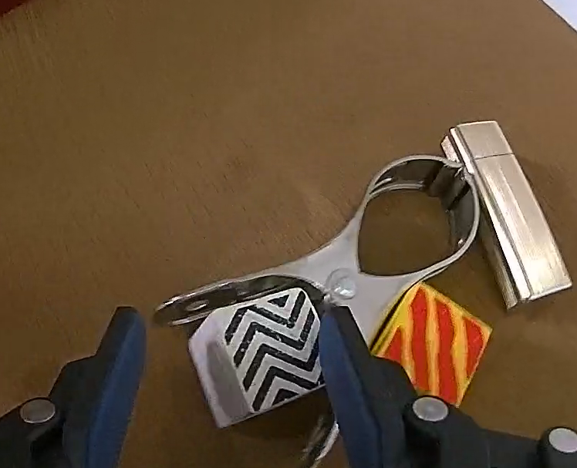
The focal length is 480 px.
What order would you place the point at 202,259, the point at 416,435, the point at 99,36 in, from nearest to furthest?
the point at 416,435, the point at 202,259, the point at 99,36

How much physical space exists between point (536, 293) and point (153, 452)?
0.148m

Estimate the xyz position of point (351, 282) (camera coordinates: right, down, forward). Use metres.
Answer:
(0.020, 0.015, 0.150)

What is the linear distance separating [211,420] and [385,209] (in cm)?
10.5

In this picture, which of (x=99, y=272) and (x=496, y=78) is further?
(x=496, y=78)

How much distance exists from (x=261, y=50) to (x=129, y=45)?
0.067 meters

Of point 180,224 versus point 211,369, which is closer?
point 211,369

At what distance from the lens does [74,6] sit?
0.223 meters

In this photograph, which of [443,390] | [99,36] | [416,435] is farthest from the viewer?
[99,36]

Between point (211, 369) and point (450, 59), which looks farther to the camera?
point (450, 59)

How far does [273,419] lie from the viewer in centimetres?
14.7

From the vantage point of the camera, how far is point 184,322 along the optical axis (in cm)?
15.3

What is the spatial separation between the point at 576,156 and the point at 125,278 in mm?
239

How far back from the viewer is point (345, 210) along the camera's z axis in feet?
0.623

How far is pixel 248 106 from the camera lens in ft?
0.681

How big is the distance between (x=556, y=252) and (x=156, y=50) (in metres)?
0.205

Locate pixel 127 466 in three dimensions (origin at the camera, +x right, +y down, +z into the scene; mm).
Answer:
(-49, 75, 133)

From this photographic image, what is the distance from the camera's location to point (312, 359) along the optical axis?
0.136 meters

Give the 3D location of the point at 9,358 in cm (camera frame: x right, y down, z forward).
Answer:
(-9.4, 4.5, 14.0)

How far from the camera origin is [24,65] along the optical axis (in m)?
0.198

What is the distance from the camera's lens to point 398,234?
18.8cm

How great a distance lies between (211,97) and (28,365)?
13.6 cm

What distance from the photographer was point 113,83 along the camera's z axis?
20.1 cm
